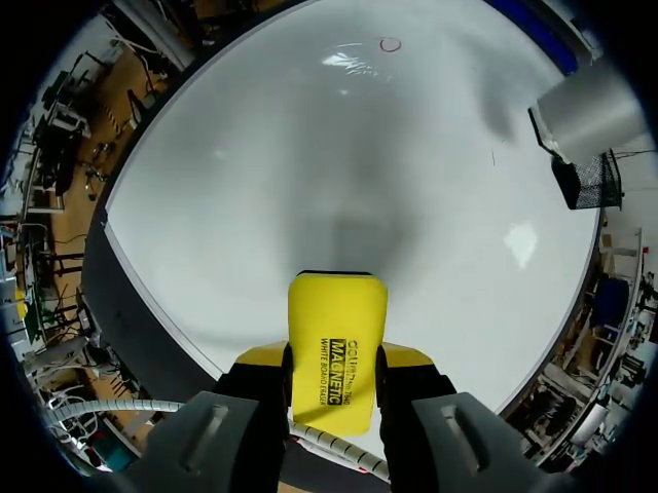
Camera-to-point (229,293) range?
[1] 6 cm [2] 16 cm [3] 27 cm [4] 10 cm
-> 2
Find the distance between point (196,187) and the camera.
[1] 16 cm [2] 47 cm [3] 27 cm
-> 1
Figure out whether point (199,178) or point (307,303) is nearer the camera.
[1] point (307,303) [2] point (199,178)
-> 1
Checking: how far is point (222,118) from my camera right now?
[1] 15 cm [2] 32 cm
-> 1
